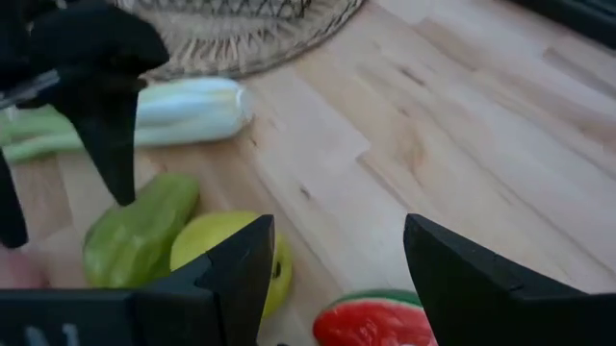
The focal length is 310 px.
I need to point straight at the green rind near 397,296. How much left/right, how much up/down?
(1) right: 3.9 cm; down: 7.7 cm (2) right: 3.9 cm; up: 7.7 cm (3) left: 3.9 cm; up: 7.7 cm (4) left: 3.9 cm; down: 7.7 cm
(1) right: 3.9 cm; down: 7.7 cm
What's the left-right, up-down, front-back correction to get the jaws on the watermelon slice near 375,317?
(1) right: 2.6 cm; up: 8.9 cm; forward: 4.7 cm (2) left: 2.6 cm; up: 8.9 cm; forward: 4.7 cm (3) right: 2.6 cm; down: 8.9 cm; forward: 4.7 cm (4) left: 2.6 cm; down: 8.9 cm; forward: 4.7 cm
(3) right: 2.6 cm; down: 8.9 cm; forward: 4.7 cm
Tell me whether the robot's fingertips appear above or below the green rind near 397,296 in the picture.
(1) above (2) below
(1) above
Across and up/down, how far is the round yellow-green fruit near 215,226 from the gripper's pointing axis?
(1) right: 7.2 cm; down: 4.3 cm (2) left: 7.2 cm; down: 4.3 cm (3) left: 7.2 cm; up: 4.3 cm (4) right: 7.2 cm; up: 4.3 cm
(2) left: 7.2 cm; down: 4.3 cm
